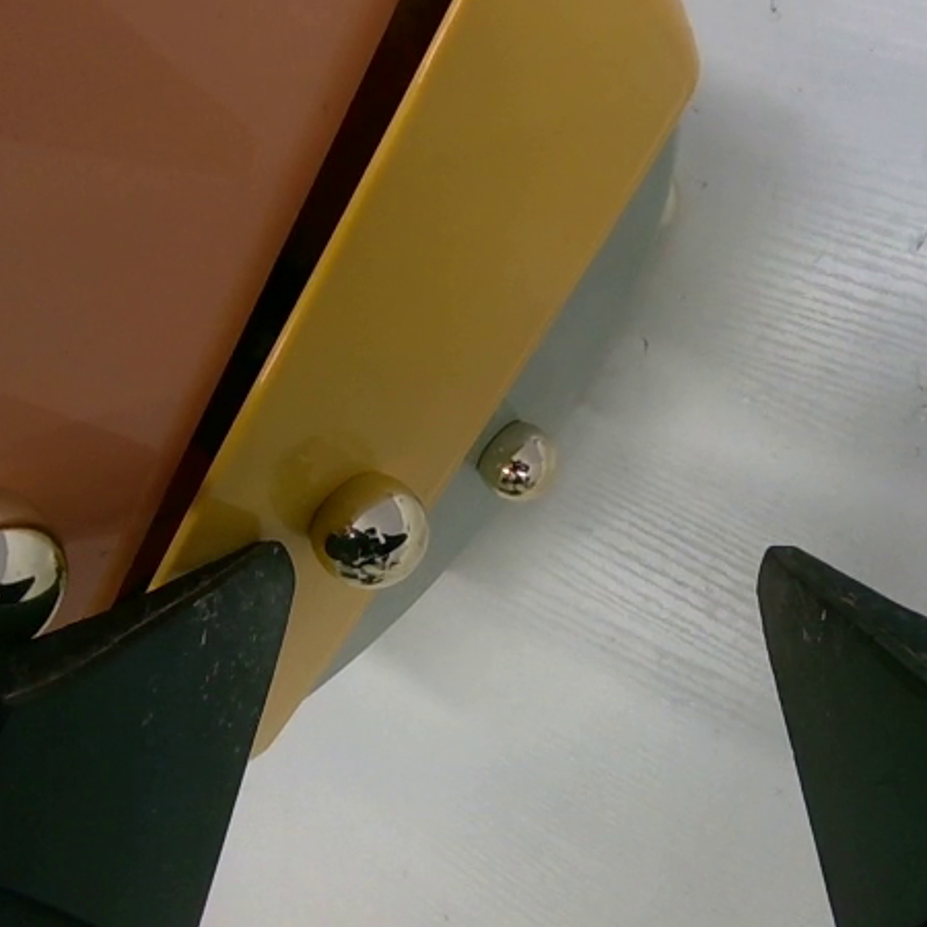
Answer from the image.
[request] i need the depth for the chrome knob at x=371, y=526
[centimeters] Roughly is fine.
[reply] About 15 cm.
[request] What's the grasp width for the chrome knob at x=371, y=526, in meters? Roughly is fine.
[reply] About 0.02 m.
